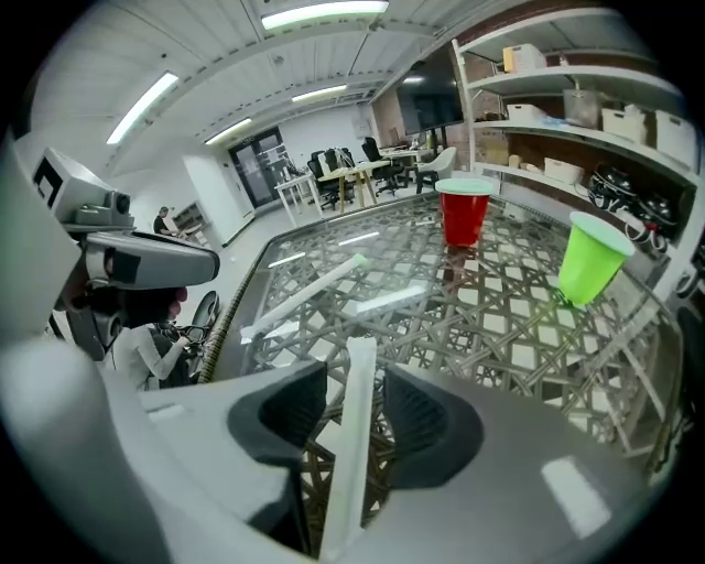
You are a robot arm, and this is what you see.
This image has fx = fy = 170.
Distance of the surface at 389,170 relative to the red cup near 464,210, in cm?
333 centimeters.
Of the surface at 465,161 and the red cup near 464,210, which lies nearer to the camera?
The red cup near 464,210.
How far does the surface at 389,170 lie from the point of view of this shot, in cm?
275 centimeters.
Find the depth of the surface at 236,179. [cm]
451 centimeters.
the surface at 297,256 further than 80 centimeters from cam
No.
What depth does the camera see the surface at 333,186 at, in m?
3.00 meters.
